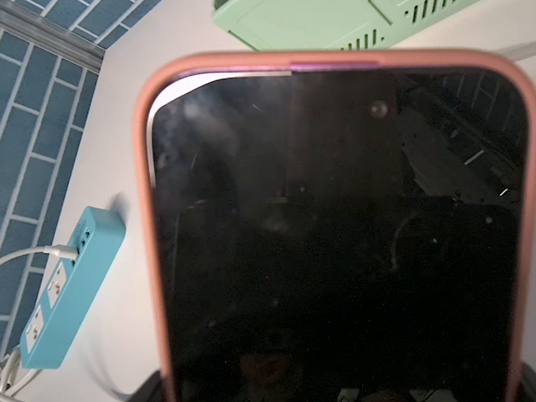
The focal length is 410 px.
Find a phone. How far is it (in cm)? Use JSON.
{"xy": [341, 176], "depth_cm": 7.6}
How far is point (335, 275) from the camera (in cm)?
7.9
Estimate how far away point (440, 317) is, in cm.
8.0
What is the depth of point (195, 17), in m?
0.49
